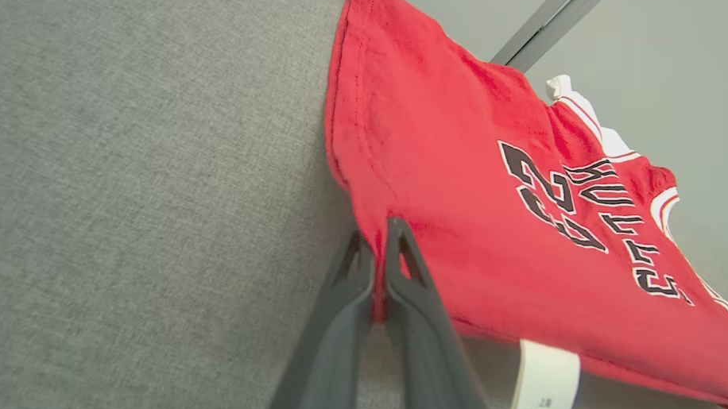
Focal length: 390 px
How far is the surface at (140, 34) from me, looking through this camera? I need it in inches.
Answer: 7.4
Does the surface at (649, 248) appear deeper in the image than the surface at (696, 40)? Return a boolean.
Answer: false
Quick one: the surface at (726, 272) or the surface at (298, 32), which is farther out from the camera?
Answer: surface at (726, 272)
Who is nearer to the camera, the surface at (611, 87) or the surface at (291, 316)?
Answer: surface at (291, 316)
